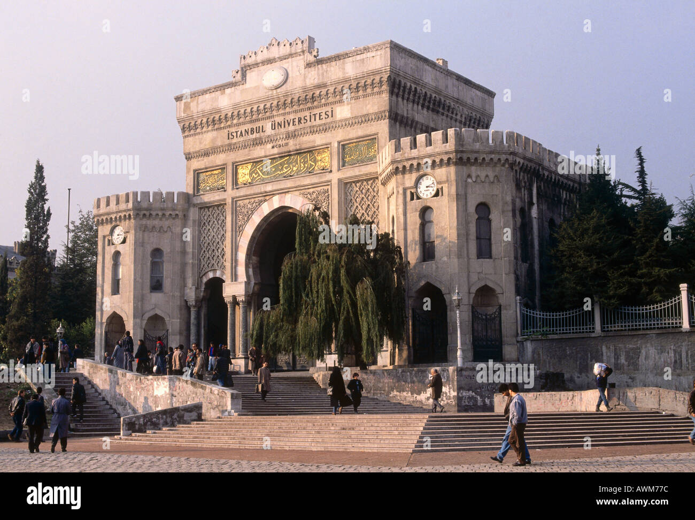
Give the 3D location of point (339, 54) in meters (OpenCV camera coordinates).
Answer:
(-0.28, -7.48, 32.12)

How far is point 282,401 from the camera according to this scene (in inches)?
977

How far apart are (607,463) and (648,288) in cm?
1319

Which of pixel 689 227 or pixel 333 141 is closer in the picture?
pixel 689 227

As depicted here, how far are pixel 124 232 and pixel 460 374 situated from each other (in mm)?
17799

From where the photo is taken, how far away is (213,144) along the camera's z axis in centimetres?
3559

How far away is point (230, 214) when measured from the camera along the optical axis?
113 ft

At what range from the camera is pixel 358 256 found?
26656 millimetres

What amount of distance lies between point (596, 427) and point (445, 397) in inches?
201

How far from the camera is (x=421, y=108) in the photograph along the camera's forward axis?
32.3 metres

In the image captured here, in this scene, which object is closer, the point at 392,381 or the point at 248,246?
the point at 392,381

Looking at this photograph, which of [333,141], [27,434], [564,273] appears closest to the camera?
[27,434]

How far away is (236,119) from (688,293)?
61.0 feet

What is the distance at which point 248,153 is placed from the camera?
34.6 m

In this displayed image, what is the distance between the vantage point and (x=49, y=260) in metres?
47.5

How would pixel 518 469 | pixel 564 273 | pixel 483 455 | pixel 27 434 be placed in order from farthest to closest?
pixel 564 273 → pixel 27 434 → pixel 483 455 → pixel 518 469

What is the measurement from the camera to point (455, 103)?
3384cm

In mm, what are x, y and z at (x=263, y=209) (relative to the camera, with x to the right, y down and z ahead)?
(-3205, -1936, 33750)

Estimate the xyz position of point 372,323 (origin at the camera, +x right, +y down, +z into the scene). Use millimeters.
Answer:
(717, 1842, 25406)

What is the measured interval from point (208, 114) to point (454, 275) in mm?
13952

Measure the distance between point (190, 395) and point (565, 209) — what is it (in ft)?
50.9

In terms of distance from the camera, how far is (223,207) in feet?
115

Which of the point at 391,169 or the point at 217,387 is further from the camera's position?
the point at 391,169
